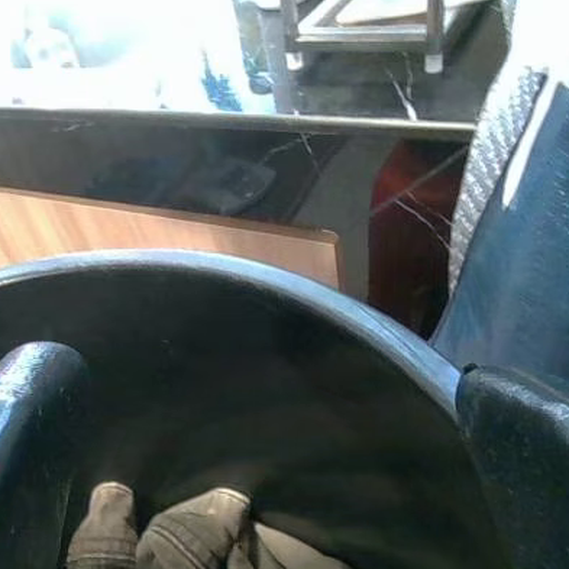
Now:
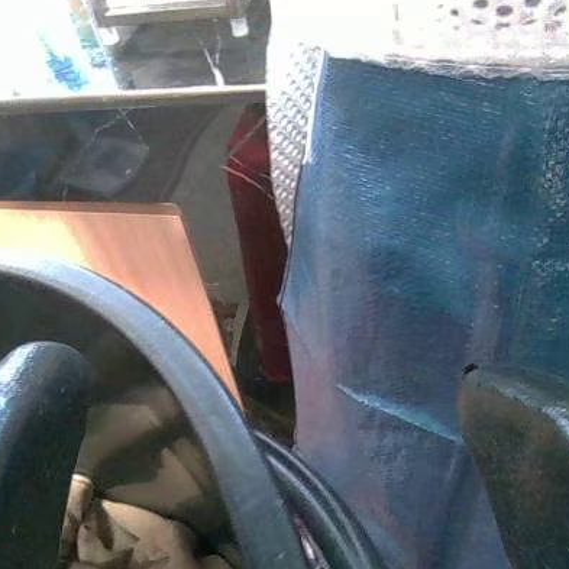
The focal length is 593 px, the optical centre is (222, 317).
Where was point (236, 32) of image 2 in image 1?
[429, 68]
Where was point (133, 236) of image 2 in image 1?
[280, 259]
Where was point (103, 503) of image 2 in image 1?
[256, 525]
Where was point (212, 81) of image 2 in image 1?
[403, 115]
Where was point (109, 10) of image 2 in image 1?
[300, 36]
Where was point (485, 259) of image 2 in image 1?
out of view
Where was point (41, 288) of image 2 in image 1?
[282, 303]
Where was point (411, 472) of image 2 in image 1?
hidden
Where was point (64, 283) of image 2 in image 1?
[313, 301]
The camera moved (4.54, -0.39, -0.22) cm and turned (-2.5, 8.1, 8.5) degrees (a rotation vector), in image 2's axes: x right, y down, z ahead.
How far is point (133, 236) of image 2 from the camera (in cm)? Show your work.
Match in image 1: (280, 259)
Lens distortion: small
Corrected for the turn = (280, 259) rotated by (2.5, -8.1, -8.5) degrees = (185, 231)
Disparity in x = 185 - 133 = 52 px
Pixels from centre = 185 - 222 = -37 px
Depth = (focal length · move right - pixels from centre · move ahead) / disparity = (593 · 4.54 - (-37) · (-0.22)) / 52 = (2692.22 - 8.14) / 52 = 2684.08 / 52 = 51.6 cm
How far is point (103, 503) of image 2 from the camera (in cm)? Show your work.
Match in image 1: (256, 525)
Lens distortion: small
Corrected for the turn = (256, 525) rotated by (2.5, -8.1, -8.5) degrees = (200, 495)
Disparity in x = 200 - 103 = 97 px
Pixels from centre = 200 - 222 = -22 px
Depth = (focal length · move right - pixels from centre · move ahead) / disparity = (593 · 4.54 - (-22) · (-0.22)) / 97 = (2692.22 - 4.84) / 97 = 2687.38 / 97 = 27.7 cm
